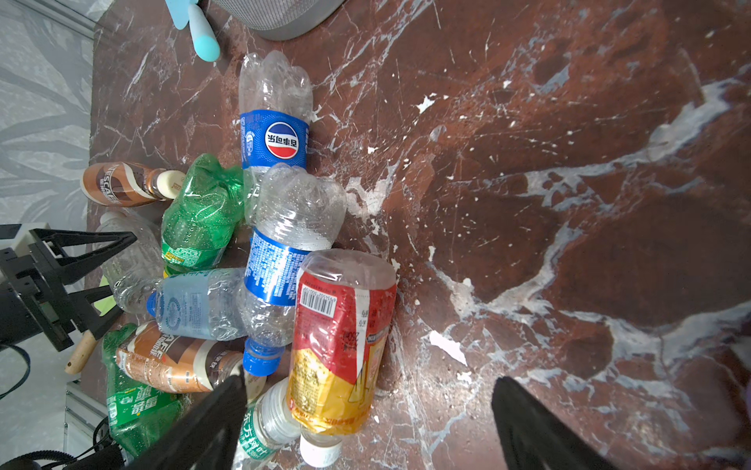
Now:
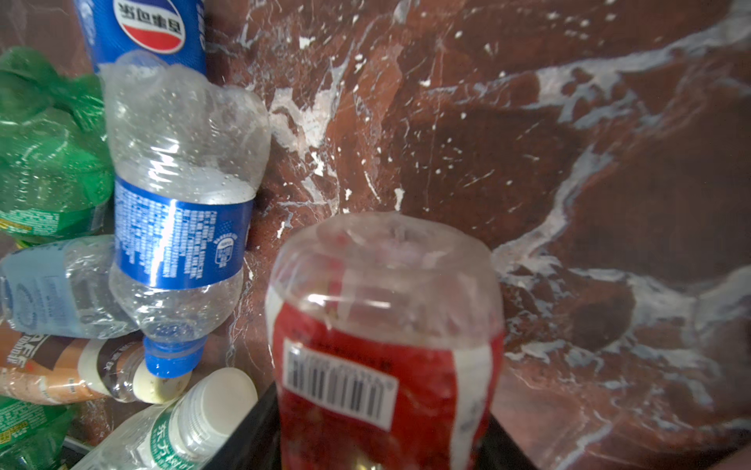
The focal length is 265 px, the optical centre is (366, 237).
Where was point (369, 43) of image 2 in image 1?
[413, 152]
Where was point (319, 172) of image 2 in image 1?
[376, 232]
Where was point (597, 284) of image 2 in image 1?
[582, 324]
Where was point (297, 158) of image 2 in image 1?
[360, 222]
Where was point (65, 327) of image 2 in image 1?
[198, 329]
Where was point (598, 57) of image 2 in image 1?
[565, 166]
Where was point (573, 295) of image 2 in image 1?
[564, 331]
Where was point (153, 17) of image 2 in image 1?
[283, 139]
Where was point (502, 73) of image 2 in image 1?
[502, 173]
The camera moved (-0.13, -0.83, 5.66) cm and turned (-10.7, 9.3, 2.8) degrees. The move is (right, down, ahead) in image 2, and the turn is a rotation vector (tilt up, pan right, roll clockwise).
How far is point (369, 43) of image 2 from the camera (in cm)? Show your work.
In image 1: (413, 152)
Lens distortion: small, but non-square pixels can throw off triangulation
Estimated depth: about 12.5 cm
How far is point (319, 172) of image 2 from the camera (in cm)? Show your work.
In image 1: (376, 232)
Lens distortion: small
Corrected for the turn = (376, 232) rotated by (10.7, -9.3, -2.8) degrees = (331, 182)
Parallax in x = 331 - 319 = 12 px
Pixels from centre = 331 - 366 = -35 px
Depth = (focal length * move right - pixels from centre * move ahead) / parallax = (265 * (-0.13) - (-35) * 5.66) / 12 = (-34.45 - (-198.1)) / 12 = 163.65 / 12 = 13.6 cm
